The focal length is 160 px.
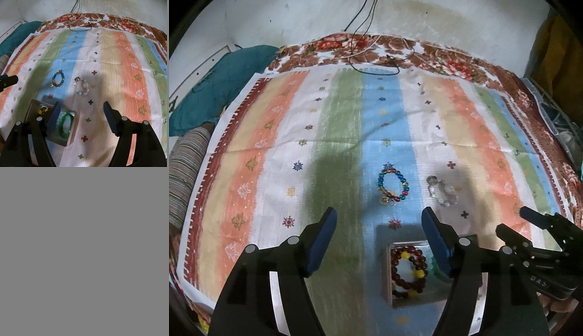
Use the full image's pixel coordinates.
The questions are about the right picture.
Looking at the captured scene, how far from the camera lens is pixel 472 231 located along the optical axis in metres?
0.25

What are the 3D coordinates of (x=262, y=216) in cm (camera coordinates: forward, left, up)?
(22.9, 21.7, -8.6)

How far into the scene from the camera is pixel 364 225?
0.25 m

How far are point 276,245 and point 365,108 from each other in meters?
0.38

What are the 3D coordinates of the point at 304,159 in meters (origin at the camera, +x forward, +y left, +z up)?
(0.303, 0.154, 0.024)

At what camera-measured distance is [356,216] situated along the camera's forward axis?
10.15 inches

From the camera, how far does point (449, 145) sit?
358mm

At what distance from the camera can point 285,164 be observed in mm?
292

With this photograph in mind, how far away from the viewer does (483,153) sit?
1.190ft

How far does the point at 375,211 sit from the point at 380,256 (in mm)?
77

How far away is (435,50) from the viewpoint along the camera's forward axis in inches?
24.83

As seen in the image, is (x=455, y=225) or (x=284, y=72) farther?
(x=284, y=72)

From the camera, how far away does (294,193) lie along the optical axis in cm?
26.3

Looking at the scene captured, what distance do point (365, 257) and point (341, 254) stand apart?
0.124ft

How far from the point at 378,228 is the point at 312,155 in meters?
0.20

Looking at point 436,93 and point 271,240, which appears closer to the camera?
point 271,240

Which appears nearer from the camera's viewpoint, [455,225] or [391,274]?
[391,274]
